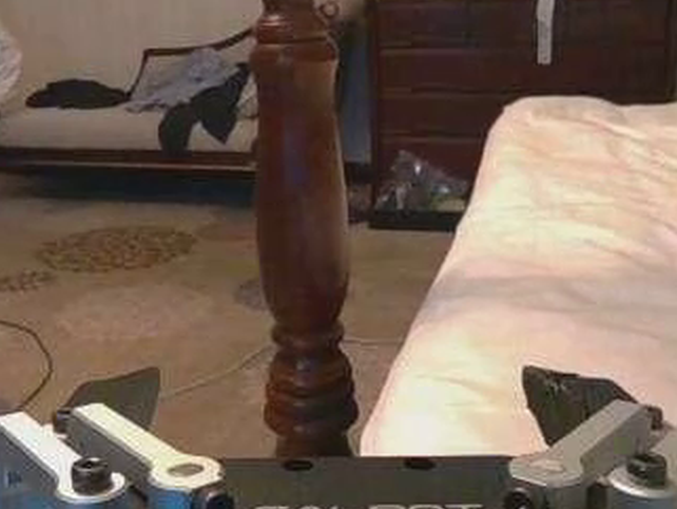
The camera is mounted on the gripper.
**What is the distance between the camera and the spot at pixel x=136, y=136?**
Roughly 339 cm

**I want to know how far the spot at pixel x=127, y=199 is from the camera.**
Roughly 373 cm

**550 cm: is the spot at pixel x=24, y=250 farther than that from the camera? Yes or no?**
No

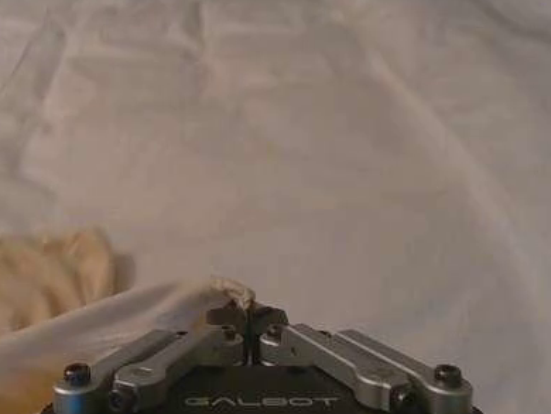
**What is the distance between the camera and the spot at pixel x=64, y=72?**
Roughly 97 cm

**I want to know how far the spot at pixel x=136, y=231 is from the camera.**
Roughly 60 cm

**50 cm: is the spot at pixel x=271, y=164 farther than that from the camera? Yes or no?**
Yes

